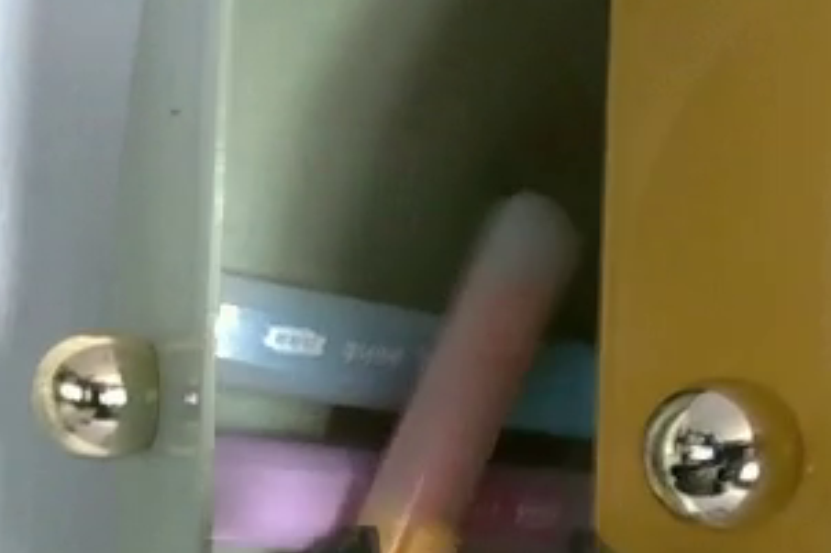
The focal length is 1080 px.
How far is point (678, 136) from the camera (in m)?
0.171
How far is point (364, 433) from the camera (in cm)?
23.8
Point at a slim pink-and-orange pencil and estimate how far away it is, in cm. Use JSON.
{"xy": [458, 430], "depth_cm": 22.9}
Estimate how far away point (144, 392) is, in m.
0.182
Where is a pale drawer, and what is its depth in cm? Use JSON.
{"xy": [182, 31], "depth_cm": 17.5}
